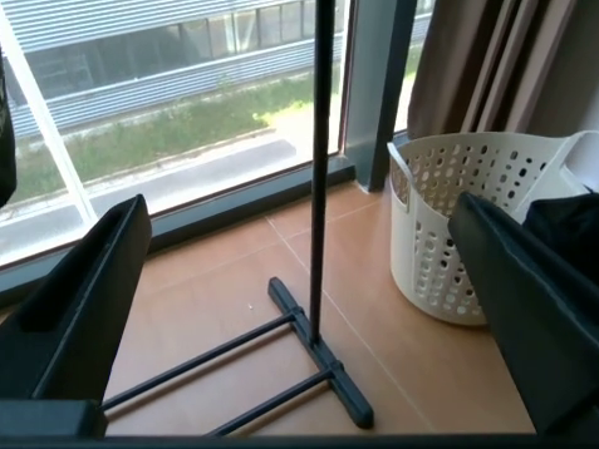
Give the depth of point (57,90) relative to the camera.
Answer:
In camera coordinates, point (57,90) has a depth of 1019 millimetres.
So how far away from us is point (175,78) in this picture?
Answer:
Along the camera's viewing axis, point (175,78) is 1137 millimetres out.
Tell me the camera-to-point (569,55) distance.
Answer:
Relative to the camera, point (569,55) sits at a depth of 1140 millimetres.
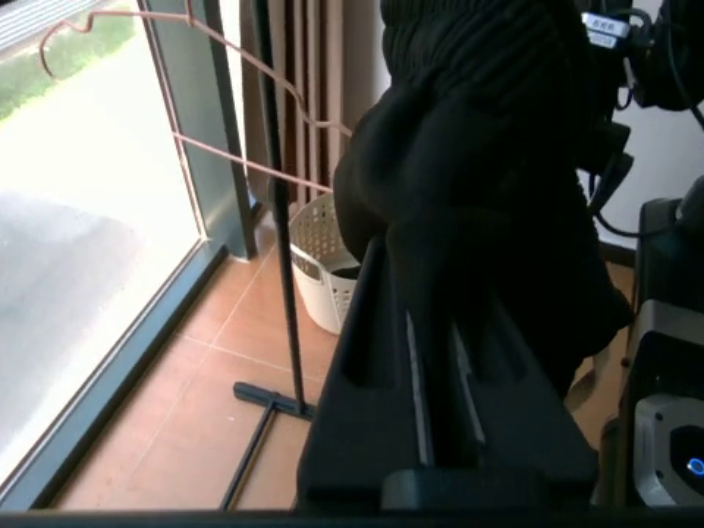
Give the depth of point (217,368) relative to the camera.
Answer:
In camera coordinates, point (217,368) has a depth of 1419 millimetres.
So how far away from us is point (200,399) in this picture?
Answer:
Along the camera's viewing axis, point (200,399) is 1354 millimetres out.
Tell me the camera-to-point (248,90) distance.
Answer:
Relative to the camera, point (248,90) sits at a depth of 1350 millimetres.
